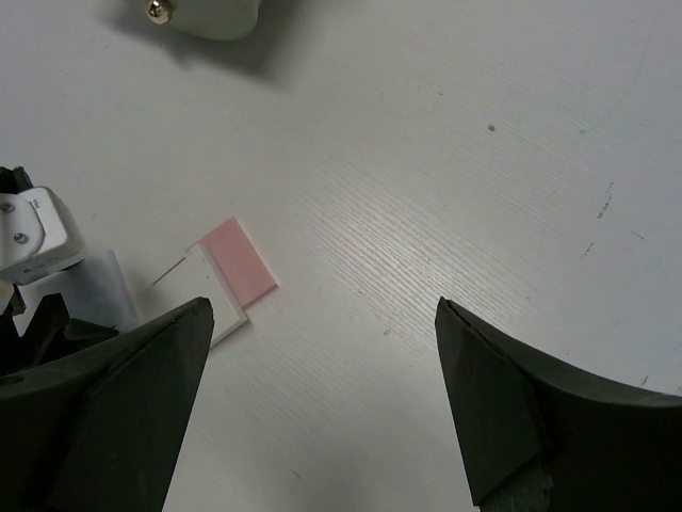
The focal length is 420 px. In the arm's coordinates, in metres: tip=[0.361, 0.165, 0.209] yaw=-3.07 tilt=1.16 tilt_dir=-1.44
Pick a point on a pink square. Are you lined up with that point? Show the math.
Pink square: at (240, 261)
Going straight down, the gripper lands at: (367, 347)
Error right in the picture ≈ -0.106 m
Error up in the picture ≈ 0.071 m
Picture right, in the arm's axes = (cos(yaw), sin(yaw)) = (cos(-3.07), sin(-3.07)) = (-0.997, -0.072)
Picture up, in the arm's axes = (-sin(yaw), cos(yaw)) = (0.072, -0.997)
Move = error right · picture right + error up · picture up = -0.106 · (-0.997, -0.072) + 0.071 · (0.072, -0.997) = (0.111, -0.063) m
New position = tip + move = (0.361, 0.165) + (0.111, -0.063) = (0.472, 0.102) m
Distance to move = √(0.111² + (-0.063)²) = 0.128 m
Lined up (within 0.02 m)? 0.128 ≥ 0.02, so no
